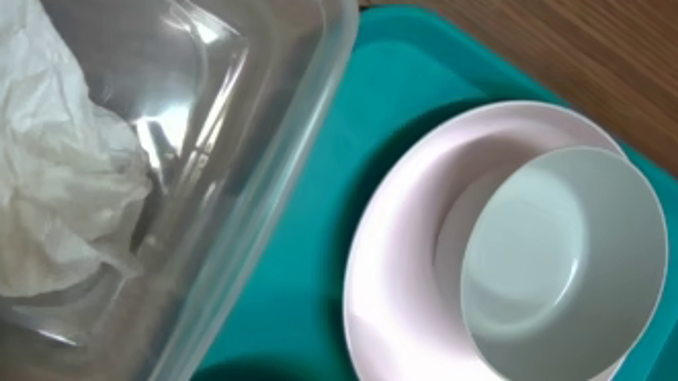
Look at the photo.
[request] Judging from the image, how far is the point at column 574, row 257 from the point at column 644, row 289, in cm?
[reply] Best guess: 4.0 centimetres.
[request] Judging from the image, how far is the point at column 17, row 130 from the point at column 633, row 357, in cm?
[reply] Best guess: 36.6 centimetres.
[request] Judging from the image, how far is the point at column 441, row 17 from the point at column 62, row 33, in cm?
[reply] Best guess: 16.9 centimetres.
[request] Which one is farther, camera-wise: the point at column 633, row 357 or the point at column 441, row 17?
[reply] The point at column 633, row 357, by depth.
